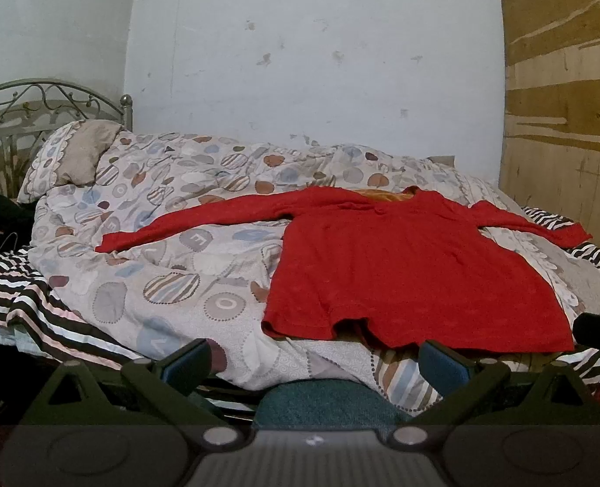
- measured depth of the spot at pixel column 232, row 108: 69.3 in
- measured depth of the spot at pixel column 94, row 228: 26.9 in
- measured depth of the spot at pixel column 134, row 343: 14.2 in
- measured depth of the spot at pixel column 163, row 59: 67.1 in
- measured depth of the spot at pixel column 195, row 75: 67.8 in
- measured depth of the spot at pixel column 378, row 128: 66.2 in
